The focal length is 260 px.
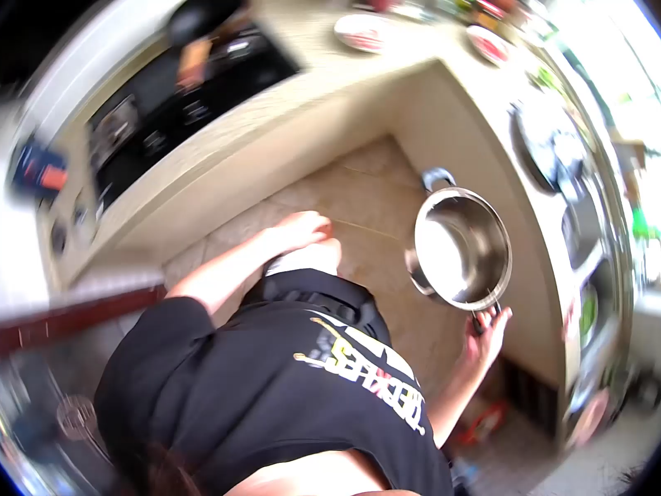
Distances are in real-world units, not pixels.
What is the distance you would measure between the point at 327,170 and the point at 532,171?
1006mm

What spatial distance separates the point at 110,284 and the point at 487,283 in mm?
1395

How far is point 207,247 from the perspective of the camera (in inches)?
55.72

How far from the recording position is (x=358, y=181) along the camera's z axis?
4.415 ft

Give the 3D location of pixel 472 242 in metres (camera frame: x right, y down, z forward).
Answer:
(0.293, -0.010, 0.468)

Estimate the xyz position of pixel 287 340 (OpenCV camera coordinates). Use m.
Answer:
(-0.037, 0.081, 0.212)

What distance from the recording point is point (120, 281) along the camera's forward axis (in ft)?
3.06

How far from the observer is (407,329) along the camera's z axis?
1.28m

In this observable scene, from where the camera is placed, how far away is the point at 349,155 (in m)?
1.27

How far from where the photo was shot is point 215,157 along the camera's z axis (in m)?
0.58

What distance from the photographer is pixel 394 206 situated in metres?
1.40

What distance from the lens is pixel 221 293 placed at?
37.4cm

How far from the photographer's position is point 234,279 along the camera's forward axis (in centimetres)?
38.9

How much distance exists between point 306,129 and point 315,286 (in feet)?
1.85

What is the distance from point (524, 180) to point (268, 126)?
2.376 feet

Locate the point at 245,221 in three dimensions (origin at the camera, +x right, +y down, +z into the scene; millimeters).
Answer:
(-486, -149, 1396)
